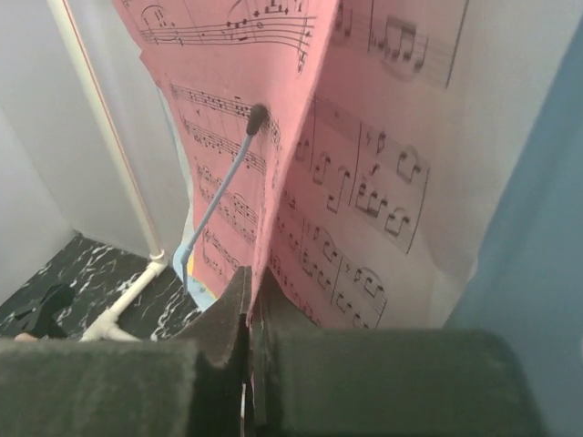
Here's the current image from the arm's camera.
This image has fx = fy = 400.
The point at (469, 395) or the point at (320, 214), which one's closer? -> the point at (469, 395)
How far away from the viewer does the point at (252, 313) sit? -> 0.095 meters
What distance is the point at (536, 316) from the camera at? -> 0.092 meters
